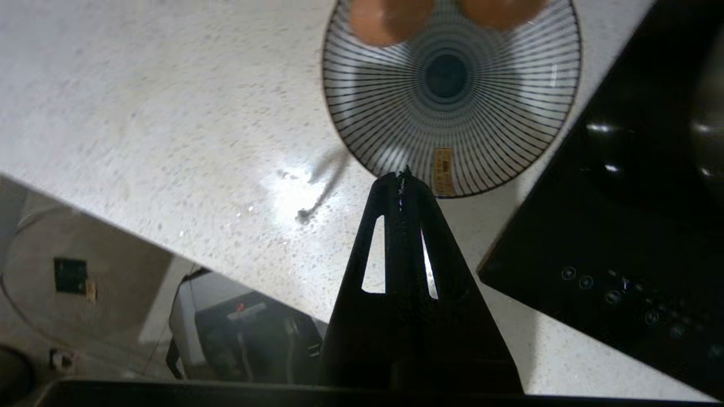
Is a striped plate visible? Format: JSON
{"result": true}
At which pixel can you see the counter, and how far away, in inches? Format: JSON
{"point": [142, 85], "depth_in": 11.0}
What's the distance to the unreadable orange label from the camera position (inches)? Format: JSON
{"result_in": 11.0}
